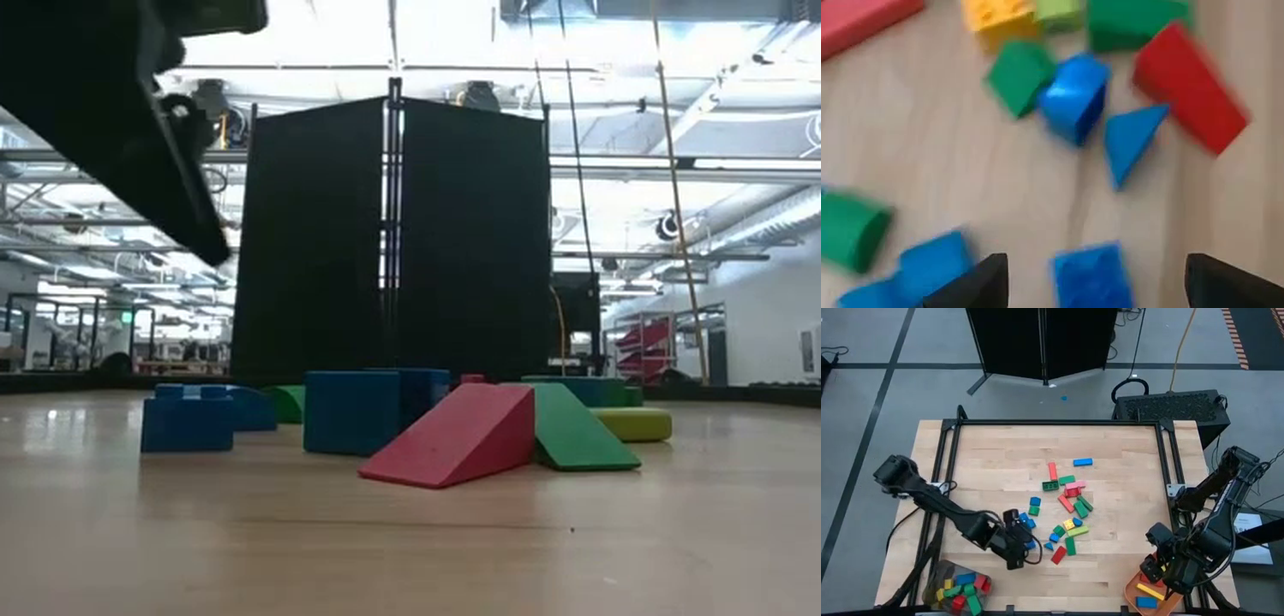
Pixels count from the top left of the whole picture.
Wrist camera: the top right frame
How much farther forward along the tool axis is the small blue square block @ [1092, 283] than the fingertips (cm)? Close to 5.3 centimeters.
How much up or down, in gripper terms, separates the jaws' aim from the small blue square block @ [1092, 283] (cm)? Target offset 3.4 centimeters down.
